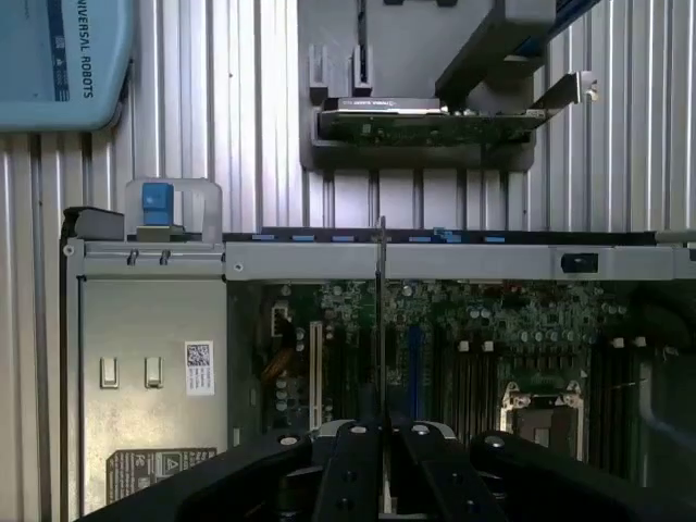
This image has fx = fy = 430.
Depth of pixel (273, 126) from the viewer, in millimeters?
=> about 363 millimetres
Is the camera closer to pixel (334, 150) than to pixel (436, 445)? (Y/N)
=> N
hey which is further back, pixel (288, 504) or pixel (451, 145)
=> pixel (451, 145)
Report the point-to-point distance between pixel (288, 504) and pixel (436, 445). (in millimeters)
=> about 36 millimetres
